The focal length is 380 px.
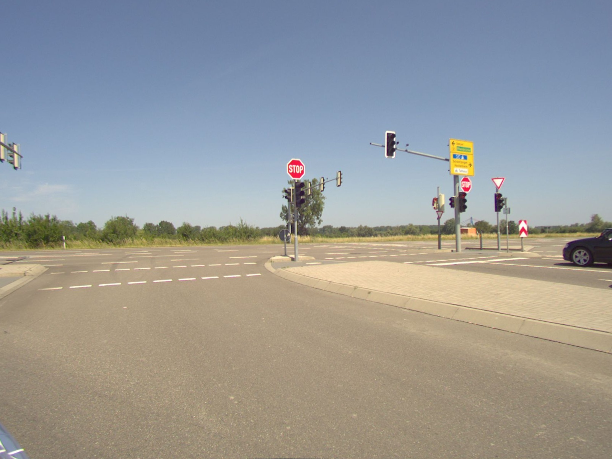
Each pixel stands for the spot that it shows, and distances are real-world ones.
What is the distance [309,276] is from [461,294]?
427 cm

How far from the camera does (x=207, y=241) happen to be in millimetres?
39378

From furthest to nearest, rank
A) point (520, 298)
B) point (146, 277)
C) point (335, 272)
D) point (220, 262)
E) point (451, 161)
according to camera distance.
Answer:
point (451, 161) → point (220, 262) → point (146, 277) → point (335, 272) → point (520, 298)

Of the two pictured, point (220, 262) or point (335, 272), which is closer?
point (335, 272)

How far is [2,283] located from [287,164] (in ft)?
36.3

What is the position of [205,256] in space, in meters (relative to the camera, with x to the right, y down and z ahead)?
(-5.77, 1.49, 21.58)

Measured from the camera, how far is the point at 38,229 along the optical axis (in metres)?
32.1

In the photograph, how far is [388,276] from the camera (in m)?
9.44

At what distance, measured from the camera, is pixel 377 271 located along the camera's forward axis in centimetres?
1058

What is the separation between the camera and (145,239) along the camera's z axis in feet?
123

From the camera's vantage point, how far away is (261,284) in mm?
9982

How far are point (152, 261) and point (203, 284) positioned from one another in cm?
969

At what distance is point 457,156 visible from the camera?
2225 centimetres

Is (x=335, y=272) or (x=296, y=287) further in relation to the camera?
(x=335, y=272)

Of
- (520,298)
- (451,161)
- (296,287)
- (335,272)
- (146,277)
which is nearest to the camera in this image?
(520,298)

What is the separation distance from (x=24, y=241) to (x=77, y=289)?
1168 inches

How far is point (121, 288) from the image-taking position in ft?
30.8

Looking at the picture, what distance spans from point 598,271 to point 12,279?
17.3 m

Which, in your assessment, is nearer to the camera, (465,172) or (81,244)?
(465,172)

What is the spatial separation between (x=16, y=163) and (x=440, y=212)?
79.0 feet

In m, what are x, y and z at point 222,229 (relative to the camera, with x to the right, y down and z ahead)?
(-9.21, 0.02, 41.37)

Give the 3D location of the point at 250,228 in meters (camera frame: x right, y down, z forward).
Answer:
(-6.33, -0.11, 42.98)

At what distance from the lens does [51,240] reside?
32.7 m
